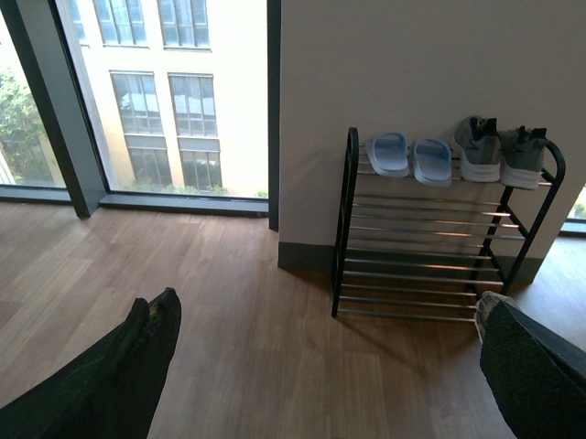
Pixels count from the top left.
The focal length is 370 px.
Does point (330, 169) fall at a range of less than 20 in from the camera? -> Nope.
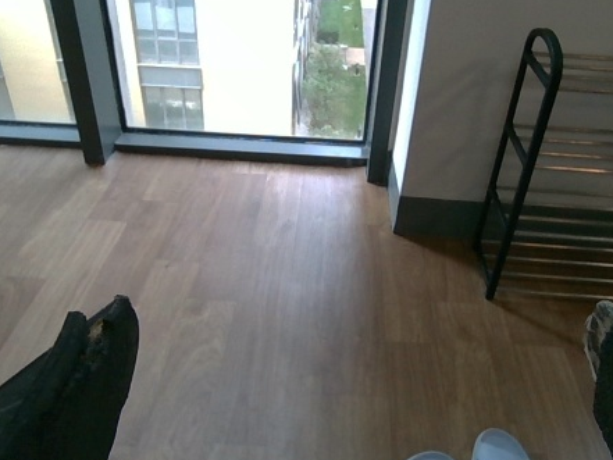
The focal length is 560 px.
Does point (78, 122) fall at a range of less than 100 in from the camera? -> Yep.
